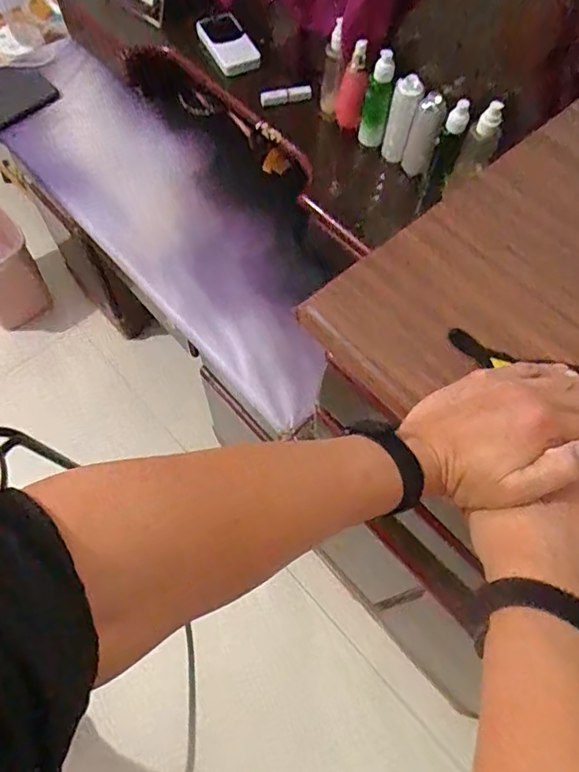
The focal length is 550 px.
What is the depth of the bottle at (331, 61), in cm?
90.8
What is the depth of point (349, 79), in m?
0.876
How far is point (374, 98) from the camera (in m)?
0.867
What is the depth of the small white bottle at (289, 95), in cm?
98.8
